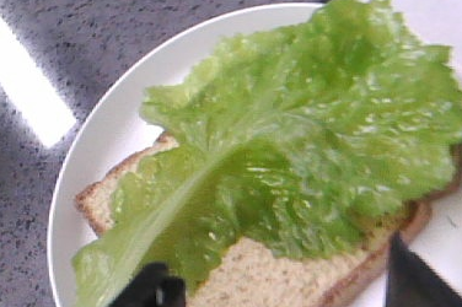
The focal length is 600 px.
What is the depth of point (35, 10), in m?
0.352
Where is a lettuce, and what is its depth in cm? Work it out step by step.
Position in the image: (312, 125)
Edge pixels: (113, 202), (457, 85)
Size in pixels = √((457 − 113)² + (202 − 85)²) = 363 px
Physical size ≈ 14.0 cm
Depth = focal length × physical size / size in pixels = 600 × 14.0 / 363 = 23.1 cm
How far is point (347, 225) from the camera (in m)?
0.217
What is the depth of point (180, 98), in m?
0.259
